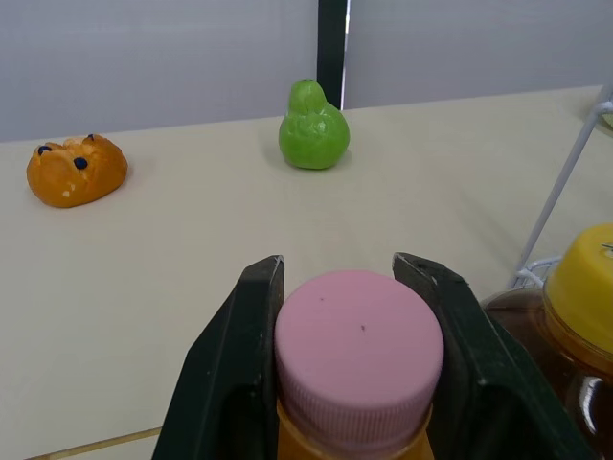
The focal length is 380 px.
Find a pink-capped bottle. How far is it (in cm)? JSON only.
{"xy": [358, 350], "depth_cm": 6.5}
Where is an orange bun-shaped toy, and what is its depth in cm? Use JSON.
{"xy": [77, 170], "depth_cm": 33.9}
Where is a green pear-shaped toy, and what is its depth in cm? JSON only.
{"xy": [314, 129], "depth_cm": 37.6}
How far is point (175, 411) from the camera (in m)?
0.06
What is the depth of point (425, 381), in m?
0.06
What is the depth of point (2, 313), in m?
0.25
